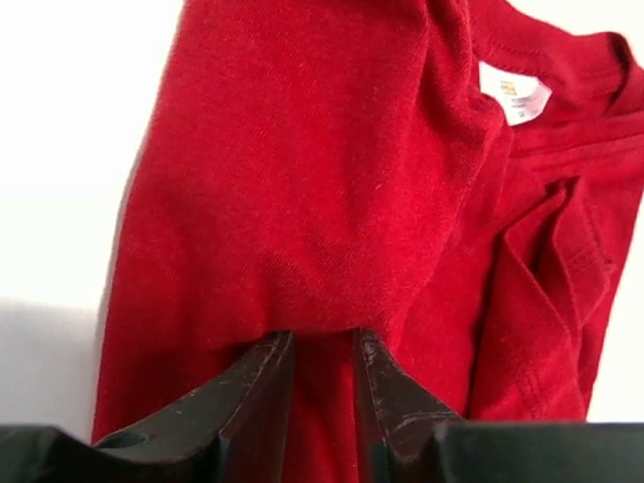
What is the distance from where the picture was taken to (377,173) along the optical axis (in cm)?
15.3

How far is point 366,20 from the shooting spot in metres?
0.151

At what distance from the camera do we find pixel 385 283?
154 mm

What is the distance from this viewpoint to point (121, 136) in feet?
0.403

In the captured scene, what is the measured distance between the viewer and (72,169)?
4.62 inches

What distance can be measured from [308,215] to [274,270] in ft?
0.059

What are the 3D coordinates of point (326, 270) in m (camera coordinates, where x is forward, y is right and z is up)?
(0.147, 0.001, -0.008)

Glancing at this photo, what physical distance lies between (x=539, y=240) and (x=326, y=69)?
0.113 meters

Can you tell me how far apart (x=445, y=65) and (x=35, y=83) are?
0.110m

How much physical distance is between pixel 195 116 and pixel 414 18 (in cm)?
6.8

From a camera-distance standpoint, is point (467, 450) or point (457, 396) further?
point (457, 396)

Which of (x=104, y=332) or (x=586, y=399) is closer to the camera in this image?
(x=104, y=332)

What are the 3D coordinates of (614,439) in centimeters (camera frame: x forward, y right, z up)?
(3.3, 1.8, -1.2)

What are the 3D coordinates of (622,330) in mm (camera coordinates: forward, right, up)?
(278, 159, -47)

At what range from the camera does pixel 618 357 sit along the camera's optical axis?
0.279 m

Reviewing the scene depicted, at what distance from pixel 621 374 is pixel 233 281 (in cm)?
24.3

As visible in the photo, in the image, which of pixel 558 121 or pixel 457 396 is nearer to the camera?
pixel 457 396

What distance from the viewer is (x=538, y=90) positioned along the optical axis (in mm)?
204

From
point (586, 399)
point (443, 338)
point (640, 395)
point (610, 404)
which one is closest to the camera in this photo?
point (443, 338)

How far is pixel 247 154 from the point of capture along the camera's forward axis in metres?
0.137

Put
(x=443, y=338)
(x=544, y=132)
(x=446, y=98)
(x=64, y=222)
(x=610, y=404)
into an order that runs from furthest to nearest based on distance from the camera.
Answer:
(x=610, y=404)
(x=544, y=132)
(x=443, y=338)
(x=446, y=98)
(x=64, y=222)

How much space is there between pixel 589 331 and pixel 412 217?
132 millimetres

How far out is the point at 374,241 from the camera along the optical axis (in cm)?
15.3
